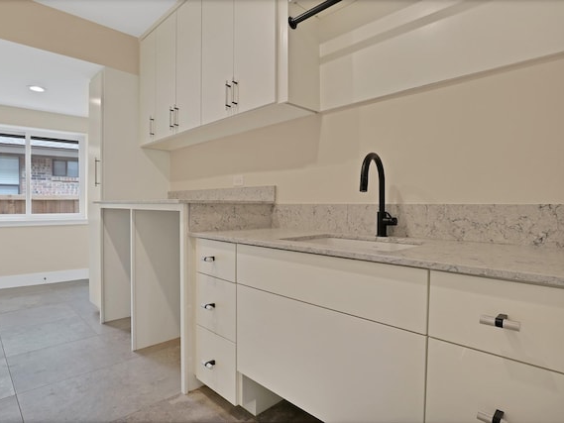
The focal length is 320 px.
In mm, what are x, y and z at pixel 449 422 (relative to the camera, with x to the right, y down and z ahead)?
(422, 534, 822)

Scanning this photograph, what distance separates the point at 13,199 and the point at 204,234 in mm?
3730

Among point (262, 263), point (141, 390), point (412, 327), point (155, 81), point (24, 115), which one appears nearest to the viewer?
point (412, 327)

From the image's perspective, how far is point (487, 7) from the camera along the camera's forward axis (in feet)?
4.17

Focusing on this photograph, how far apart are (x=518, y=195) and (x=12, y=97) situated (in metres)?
4.50

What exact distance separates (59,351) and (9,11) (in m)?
2.40

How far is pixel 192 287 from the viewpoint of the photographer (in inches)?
65.1

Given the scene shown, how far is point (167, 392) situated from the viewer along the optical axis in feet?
5.36

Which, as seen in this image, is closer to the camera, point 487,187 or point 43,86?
point 487,187

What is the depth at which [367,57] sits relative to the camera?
162 centimetres

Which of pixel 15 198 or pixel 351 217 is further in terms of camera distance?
pixel 15 198

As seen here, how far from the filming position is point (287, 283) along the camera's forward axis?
119 cm

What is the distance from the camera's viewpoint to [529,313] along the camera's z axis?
72 centimetres

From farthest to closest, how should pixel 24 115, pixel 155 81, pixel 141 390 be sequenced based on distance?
pixel 24 115, pixel 155 81, pixel 141 390

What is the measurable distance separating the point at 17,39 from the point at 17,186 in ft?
7.68

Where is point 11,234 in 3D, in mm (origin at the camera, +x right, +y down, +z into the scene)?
(-3210, 271, 3682)

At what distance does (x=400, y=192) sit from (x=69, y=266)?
424 cm

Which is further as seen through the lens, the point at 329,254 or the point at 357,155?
the point at 357,155

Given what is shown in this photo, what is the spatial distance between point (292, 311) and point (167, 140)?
2.03m

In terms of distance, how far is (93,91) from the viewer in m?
2.81

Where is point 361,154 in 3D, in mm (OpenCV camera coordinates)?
(412, -299, 1680)

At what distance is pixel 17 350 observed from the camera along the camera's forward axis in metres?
2.06

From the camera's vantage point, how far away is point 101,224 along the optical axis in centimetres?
265
